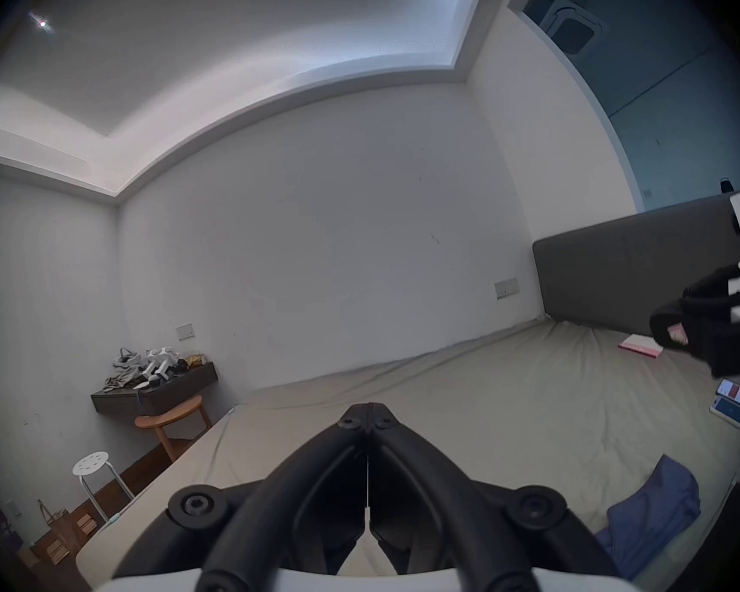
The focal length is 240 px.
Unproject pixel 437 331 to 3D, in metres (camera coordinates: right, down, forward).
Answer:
(0.400, 0.209, 1.399)

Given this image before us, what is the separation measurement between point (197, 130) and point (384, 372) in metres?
2.113

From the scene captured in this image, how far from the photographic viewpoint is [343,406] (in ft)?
3.164

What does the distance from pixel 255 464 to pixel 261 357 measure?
870mm

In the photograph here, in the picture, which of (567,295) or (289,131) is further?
(289,131)

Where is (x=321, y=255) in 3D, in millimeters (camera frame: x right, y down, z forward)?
(-285, -235, 1389)

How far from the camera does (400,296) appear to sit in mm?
1393

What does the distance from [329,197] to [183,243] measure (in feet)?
3.650

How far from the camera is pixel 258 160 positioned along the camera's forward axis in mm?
1371

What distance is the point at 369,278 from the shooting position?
1.391m

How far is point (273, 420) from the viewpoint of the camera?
94.4 cm

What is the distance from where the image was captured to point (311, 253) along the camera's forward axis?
1.389 meters

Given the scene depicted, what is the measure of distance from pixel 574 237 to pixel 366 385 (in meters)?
1.301

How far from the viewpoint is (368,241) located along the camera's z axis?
1.384m

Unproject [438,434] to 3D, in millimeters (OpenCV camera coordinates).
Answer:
(204, 408, 627)

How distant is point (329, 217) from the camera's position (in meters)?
1.382

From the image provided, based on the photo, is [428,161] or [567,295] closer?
[567,295]

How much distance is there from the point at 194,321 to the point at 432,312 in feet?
5.211

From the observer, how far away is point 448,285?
1.389 metres

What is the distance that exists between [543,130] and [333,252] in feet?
4.648

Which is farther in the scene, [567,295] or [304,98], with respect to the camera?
[304,98]
